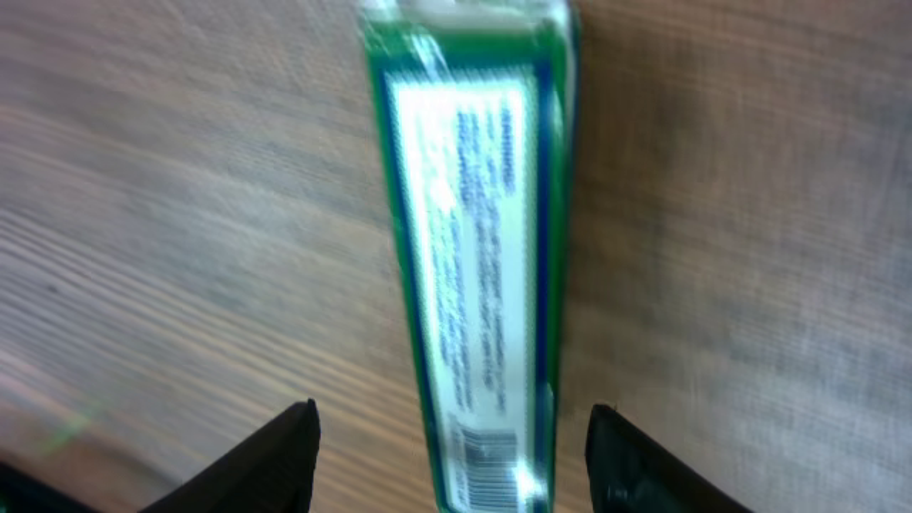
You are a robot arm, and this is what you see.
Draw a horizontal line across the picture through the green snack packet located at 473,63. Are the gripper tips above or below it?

below

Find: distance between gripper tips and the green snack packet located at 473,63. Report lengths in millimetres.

70

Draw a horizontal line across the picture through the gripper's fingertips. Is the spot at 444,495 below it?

yes

